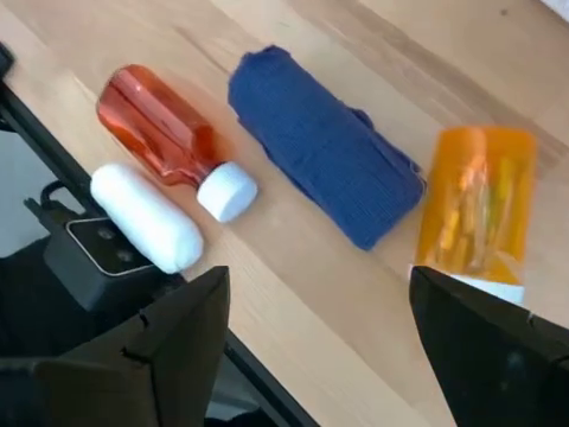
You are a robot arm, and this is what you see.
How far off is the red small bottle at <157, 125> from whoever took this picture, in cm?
The depth is 22.5 centimetres.

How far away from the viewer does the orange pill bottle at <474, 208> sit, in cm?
Estimated at 16.5 centimetres.

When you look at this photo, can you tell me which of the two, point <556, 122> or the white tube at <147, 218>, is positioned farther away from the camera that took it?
It would be the white tube at <147, 218>.

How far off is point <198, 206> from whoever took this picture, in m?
0.242 metres.

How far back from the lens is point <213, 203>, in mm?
Roughly 217 millimetres.

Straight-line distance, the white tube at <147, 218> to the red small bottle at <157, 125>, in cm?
approx 5.5 centimetres

